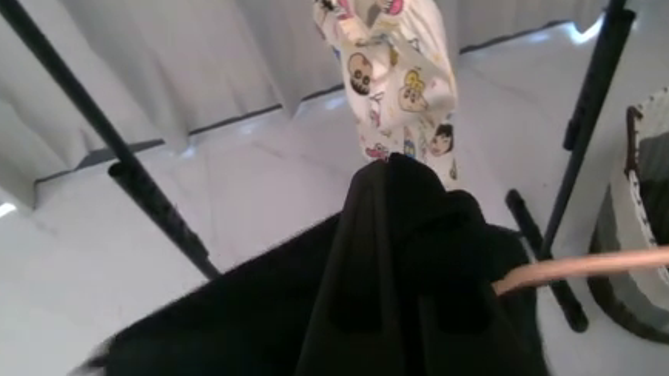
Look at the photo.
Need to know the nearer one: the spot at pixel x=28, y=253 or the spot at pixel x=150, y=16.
The spot at pixel x=150, y=16
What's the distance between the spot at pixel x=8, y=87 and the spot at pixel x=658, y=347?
1.78 metres
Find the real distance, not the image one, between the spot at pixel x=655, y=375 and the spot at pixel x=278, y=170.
1.11 metres
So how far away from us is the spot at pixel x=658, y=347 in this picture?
1.10 metres
